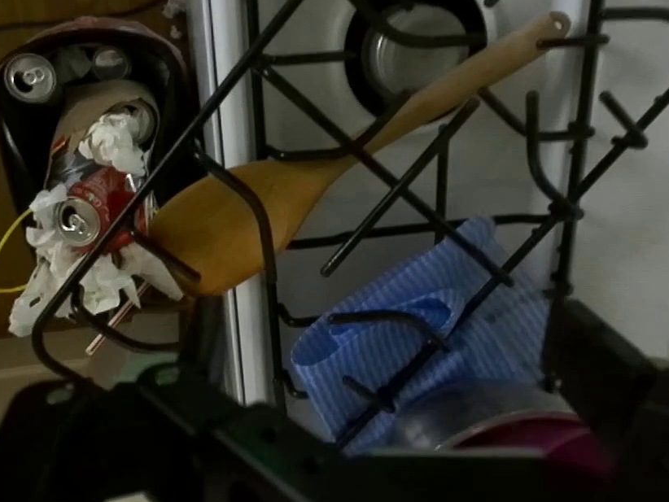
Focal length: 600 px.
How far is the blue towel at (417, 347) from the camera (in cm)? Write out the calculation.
Actual size ~ 17.8 cm
Endpoints: (313, 402), (536, 286)
Apparent size = sqrt((536 - 313)**2 + (402 - 286)**2) = 251 px
Distance from the camera = focal length * actual size / apparent size = 600 * 17.8 / 251 = 42.5 cm
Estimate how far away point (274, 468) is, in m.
0.084
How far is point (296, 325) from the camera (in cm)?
43.4
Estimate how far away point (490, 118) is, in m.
0.415
